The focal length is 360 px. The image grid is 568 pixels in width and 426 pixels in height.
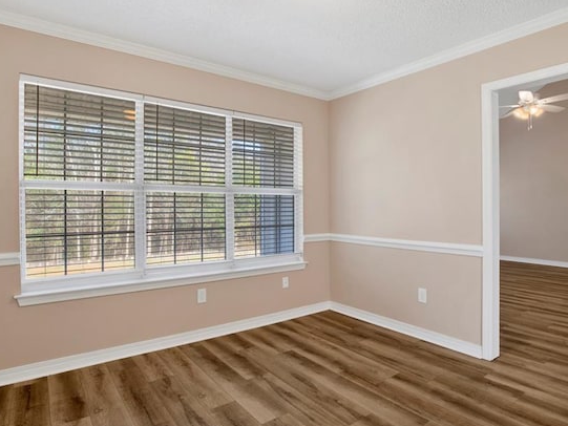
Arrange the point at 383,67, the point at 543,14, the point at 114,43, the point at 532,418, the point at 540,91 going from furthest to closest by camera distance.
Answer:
the point at 540,91 > the point at 383,67 > the point at 114,43 > the point at 543,14 > the point at 532,418

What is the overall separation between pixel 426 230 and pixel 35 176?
320cm

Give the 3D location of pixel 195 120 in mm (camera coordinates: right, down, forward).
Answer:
(-813, -859, 3330)

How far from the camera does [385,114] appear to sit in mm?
3610

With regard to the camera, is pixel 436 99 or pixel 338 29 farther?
pixel 436 99

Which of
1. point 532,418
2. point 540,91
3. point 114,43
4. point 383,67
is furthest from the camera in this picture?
point 540,91

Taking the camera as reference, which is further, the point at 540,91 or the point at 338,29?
the point at 540,91

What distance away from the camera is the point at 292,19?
2497 millimetres

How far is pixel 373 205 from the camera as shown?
148 inches

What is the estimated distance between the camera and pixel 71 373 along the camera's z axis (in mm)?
2659

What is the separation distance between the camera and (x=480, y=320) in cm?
287

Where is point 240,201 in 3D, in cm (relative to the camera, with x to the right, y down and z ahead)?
(-43, -11, 363)

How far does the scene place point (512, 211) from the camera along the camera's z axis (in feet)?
24.1

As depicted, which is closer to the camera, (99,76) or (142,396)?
(142,396)

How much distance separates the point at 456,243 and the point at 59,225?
10.4 feet

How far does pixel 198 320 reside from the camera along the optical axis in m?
3.32

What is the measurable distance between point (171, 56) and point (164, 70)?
0.14 metres

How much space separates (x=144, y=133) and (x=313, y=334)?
7.78 feet

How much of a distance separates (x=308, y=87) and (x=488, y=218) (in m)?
2.30

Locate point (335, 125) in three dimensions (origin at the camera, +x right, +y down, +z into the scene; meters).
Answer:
(0.60, -1.03, 4.19)

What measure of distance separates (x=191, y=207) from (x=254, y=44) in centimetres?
149

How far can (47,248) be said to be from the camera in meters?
2.68

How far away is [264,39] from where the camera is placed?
281cm
